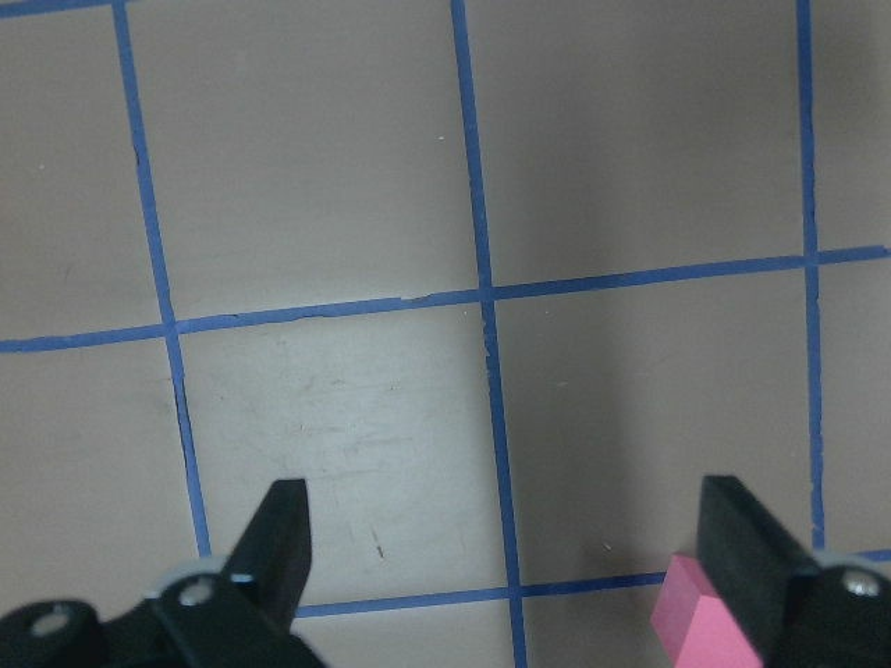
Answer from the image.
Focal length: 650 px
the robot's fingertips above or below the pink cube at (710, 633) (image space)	above
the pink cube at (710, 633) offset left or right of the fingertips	16cm to the right
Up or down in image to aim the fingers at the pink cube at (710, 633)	down
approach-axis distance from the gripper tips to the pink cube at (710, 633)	25cm
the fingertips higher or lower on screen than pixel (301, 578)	higher
